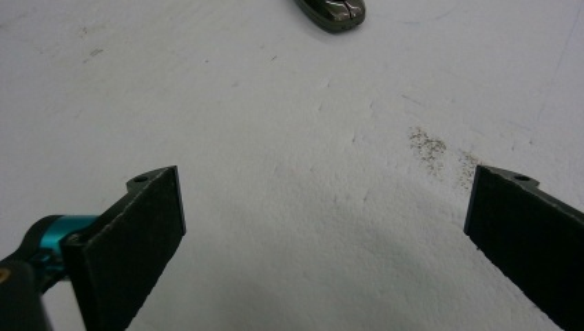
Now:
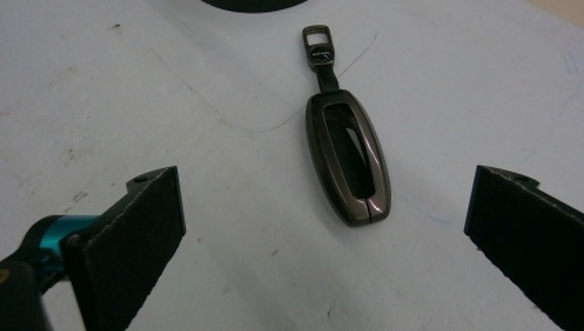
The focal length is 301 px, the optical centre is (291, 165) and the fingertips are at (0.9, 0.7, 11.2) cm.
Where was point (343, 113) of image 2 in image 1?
out of view
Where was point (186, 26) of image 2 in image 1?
out of view
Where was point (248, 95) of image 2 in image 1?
out of view
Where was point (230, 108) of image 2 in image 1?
out of view
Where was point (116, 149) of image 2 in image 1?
[126, 23]
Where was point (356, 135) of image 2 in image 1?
out of view
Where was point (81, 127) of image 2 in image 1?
[93, 15]
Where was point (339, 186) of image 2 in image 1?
out of view
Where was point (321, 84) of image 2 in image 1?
out of view
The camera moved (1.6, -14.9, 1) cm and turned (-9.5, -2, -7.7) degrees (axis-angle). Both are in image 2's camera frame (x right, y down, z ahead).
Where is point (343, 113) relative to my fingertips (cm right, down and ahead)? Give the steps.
Same point in image 1: out of view, so can't triangulate
Estimated depth ~ 18.4 cm
Right of the camera = (x - centre x) * depth / focal length = (343 - 291) * 18.4 / 301 = 3.2 cm
Down from the camera = (y - centre y) * depth / focal length = (113 - 165) * 18.4 / 301 = -3.2 cm
Offset = (right, down, depth) - fingertips = (3.2, -3.2, 18.4) - (0.9, 0.7, 11.2) = (2.3, -3.9, 7.2) cm
Would closing now pinch that exact spot? no
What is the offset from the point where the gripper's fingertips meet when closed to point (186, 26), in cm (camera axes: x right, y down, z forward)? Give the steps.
Same point in image 1: out of view, so can't triangulate
Estimated depth ~ 24.1 cm
Right of the camera = (x - centre x) * depth / focal length = (186 - 291) * 24.1 / 301 = -8.4 cm
Down from the camera = (y - centre y) * depth / focal length = (26 - 165) * 24.1 / 301 = -11.1 cm
Offset = (right, down, depth) - fingertips = (-8.4, -11.1, 24.1) - (0.9, 0.7, 11.2) = (-9.3, -11.8, 12.9) cm
Would closing now pinch that exact spot? no
